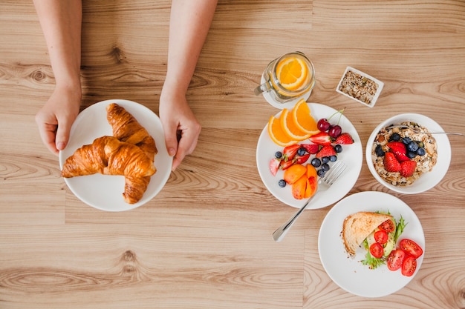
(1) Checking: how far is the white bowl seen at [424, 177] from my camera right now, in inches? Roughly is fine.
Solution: 43 in
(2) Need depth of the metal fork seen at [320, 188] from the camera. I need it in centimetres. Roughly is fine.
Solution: 109 cm
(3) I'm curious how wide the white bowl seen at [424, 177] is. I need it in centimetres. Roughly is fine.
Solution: 15 cm
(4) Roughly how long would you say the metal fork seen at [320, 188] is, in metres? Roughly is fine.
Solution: 0.20 m
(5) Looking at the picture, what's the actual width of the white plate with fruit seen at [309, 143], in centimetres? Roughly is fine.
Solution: 20 cm
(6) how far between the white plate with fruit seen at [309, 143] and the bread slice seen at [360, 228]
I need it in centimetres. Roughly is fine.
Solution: 19 cm
